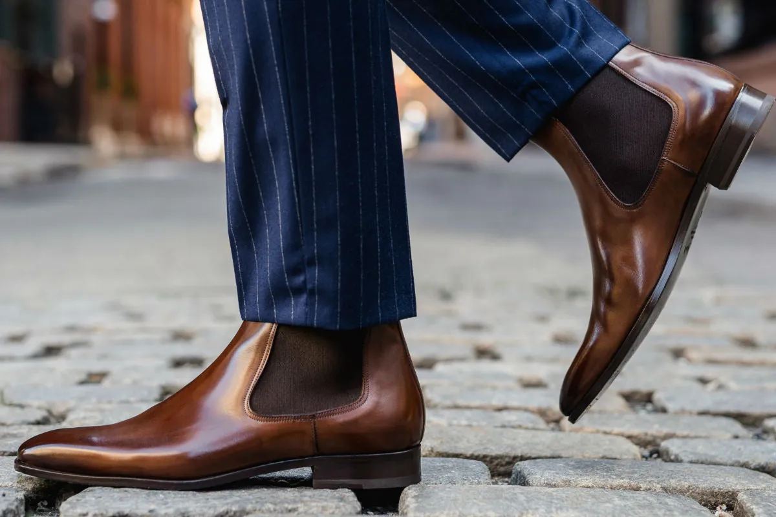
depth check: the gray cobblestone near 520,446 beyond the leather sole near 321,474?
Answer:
yes
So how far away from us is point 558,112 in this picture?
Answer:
114.2 cm
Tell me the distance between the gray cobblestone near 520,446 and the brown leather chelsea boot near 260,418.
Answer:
26.7 cm
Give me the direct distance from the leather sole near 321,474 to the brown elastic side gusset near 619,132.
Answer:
35.3 cm
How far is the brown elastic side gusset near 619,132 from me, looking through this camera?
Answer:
114.1 cm
